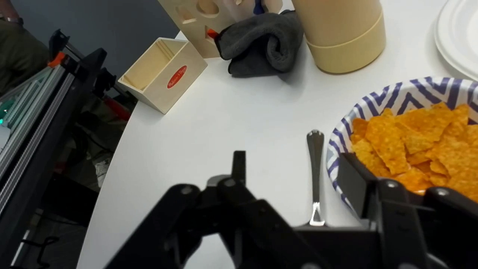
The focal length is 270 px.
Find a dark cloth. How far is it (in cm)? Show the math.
Pixel: (259, 41)
Edges: (255, 16), (266, 74)
Apparent size = √((266 − 255)² + (74 − 16)²) = 59 px
Physical size ≈ 9.1 cm
Depth = focal length × physical size / apparent size = 270 × 9.1 / 59 = 41.6 cm
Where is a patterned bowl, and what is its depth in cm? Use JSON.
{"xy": [412, 94], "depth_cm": 26.1}
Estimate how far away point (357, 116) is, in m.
0.274
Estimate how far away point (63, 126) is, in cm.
48.4
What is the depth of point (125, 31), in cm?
165.8
